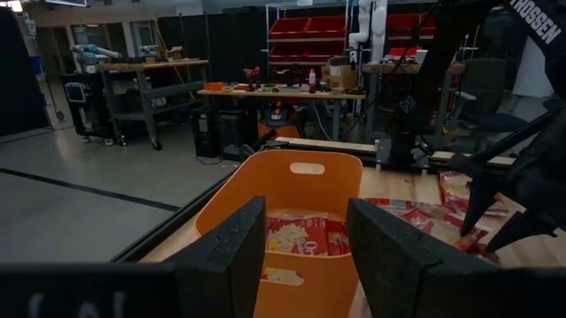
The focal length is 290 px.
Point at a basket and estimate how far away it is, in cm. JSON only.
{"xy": [327, 26], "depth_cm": 335.6}
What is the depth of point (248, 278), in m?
0.075
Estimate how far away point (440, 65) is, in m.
0.557
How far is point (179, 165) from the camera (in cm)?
285.7
